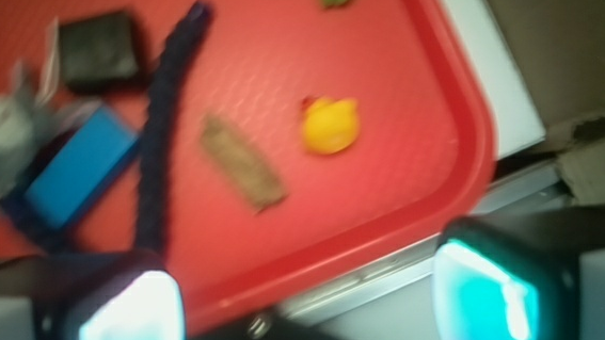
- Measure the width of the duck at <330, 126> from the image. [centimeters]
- 3.6 centimeters.
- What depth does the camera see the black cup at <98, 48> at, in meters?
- 0.195 meters.
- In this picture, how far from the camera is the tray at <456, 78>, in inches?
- 8.7 inches.
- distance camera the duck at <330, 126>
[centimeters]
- 21.0 centimeters.
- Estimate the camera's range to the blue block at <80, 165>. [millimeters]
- 195 millimeters.
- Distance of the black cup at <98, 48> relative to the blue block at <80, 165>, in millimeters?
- 68 millimeters.
